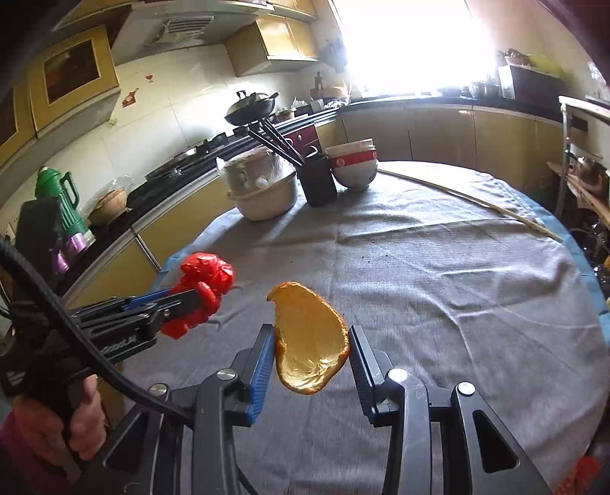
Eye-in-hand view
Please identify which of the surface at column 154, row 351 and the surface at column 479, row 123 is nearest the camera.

the surface at column 154, row 351

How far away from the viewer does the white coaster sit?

white coaster not found

